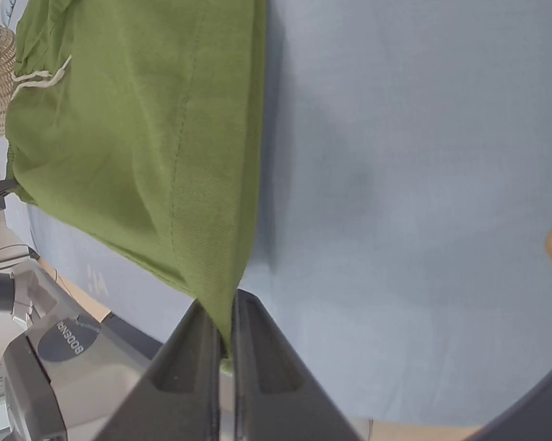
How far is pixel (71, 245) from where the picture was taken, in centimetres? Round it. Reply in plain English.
Pixel (71, 245) sits 24 centimetres from the camera.
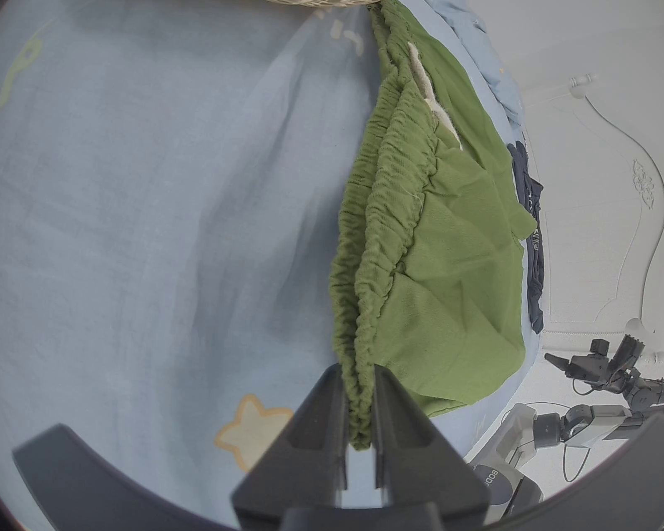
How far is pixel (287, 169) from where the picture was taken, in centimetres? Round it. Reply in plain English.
Pixel (287, 169) sits 9 centimetres from the camera.
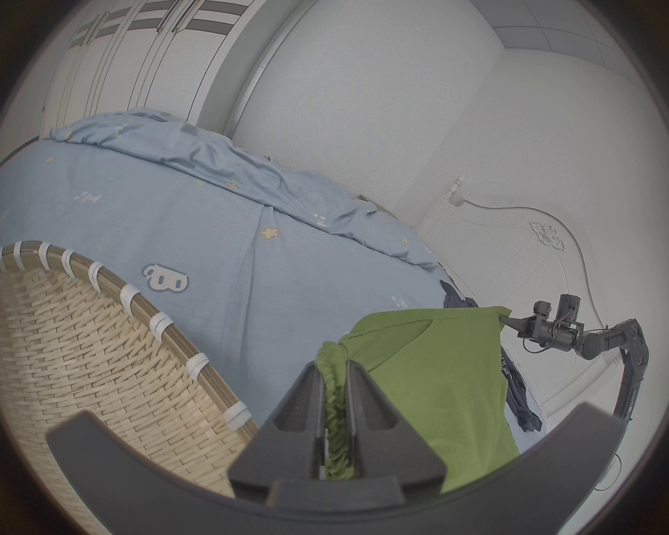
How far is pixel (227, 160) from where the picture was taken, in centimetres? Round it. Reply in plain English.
Pixel (227, 160) sits 36 centimetres from the camera.
